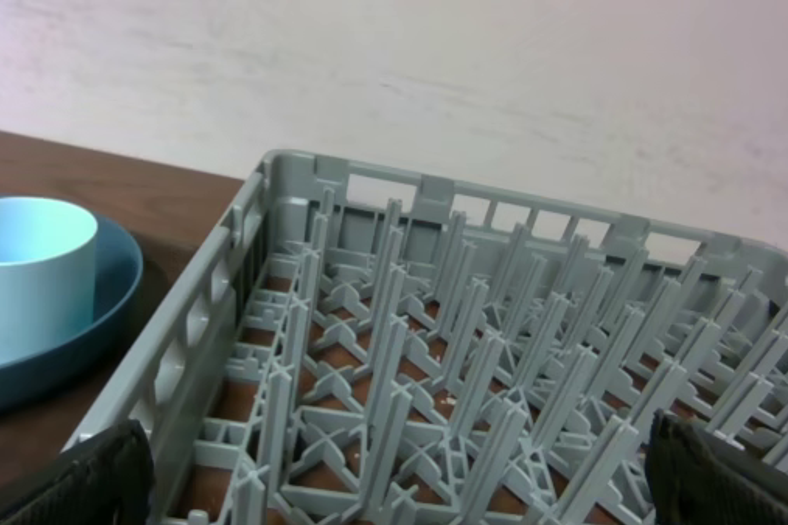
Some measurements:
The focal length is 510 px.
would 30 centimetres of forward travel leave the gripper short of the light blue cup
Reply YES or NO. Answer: NO
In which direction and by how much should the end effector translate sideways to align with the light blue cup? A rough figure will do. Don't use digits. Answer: Twenty-two centimetres to the left
